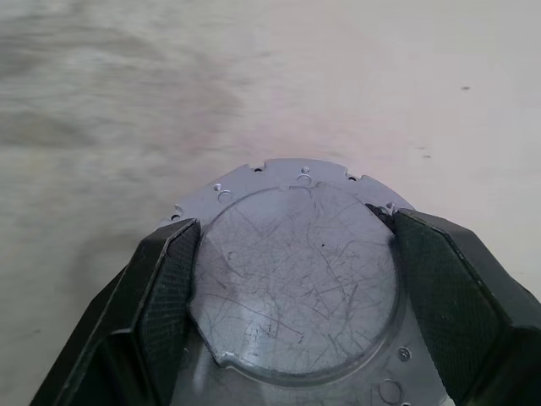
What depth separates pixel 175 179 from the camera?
0.152 meters

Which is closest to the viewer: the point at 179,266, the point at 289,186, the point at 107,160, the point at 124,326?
the point at 124,326

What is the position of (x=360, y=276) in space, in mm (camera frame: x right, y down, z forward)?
(26, 20, 91)

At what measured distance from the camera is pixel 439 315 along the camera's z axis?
7.5 centimetres

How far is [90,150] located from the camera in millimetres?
154

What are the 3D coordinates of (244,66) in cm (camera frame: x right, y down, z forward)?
(-1.3, -8.5, 20.6)

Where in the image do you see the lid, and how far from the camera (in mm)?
[291, 270], 92 mm

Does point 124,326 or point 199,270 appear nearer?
point 124,326

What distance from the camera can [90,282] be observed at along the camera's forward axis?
0.120 m

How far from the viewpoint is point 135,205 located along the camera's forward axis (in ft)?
0.465

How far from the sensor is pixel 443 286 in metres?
0.073

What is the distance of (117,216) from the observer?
0.137 meters

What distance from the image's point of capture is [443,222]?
0.084 meters

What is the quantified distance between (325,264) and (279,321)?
0.80 inches

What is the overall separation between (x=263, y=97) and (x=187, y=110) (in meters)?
0.044

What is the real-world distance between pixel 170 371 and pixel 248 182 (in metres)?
0.062

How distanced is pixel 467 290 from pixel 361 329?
0.092ft
